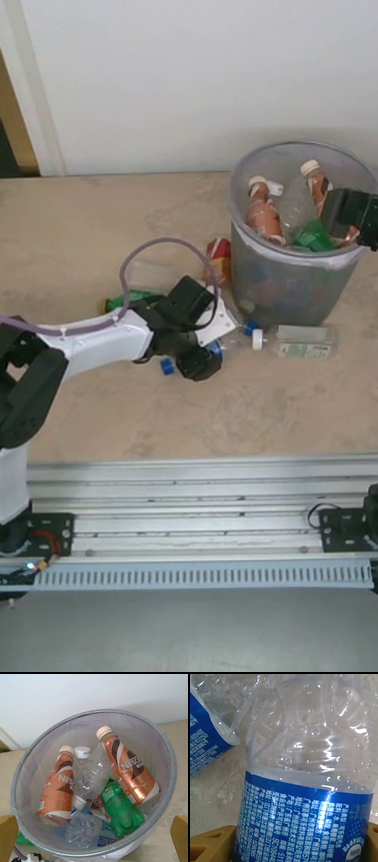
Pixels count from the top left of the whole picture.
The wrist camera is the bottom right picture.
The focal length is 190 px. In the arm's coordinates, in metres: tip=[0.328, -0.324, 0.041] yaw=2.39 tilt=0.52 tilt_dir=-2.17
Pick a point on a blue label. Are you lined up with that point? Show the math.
Blue label: at (302, 836)
Going straight down, the gripper lands at: (294, 831)
Error right in the image ≈ 0.005 m
Error up in the image ≈ 0.009 m, ignoring height (the point only appears below the landing spot because of the viewpoint)
Image right, in the arm's axes = (cos(yaw), sin(yaw)) = (cos(2.39), sin(2.39)) = (-0.731, 0.683)
Image up, in the arm's axes = (-sin(yaw), cos(yaw)) = (-0.683, -0.731)
Move = error right * image right + error up * image up = 0.005 * (-0.731, 0.683) + 0.009 * (-0.683, -0.731) = (-0.010, -0.003) m
Goal = tip + move = (0.328, -0.324) + (-0.010, -0.003) = (0.318, -0.327) m
Distance to move = sqrt((-0.010)^2 + (-0.003)^2) = 0.010 m
Lined up (within 0.02 m)? 0.010 < 0.02, so yes
